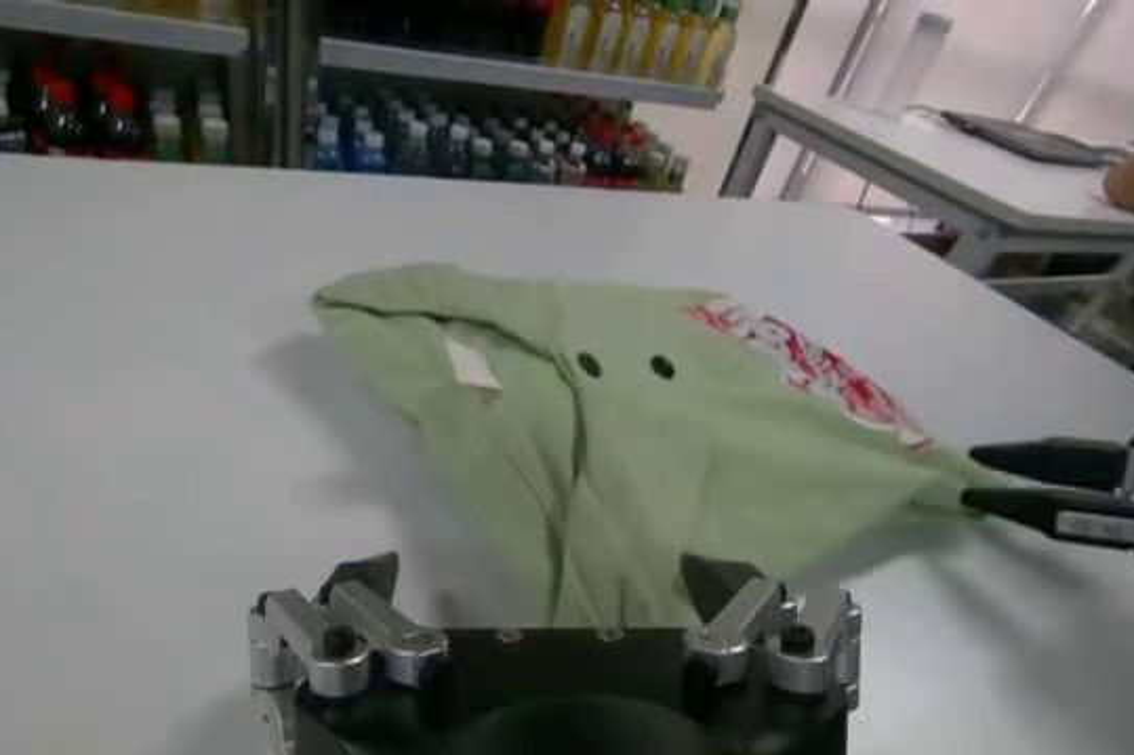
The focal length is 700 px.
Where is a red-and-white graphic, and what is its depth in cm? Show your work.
Location: (819, 371)
Edge pixels: (706, 305), (930, 443)
Apparent size = √((930 − 706)² + (443 − 305)²) = 263 px
True size ≈ 14.1 cm
Depth = focal length × true size ÷ apparent size = 700 × 14.1 ÷ 263 = 37.5 cm
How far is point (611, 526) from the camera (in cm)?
26.0
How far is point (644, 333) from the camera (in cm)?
37.4
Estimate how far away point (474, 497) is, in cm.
27.2
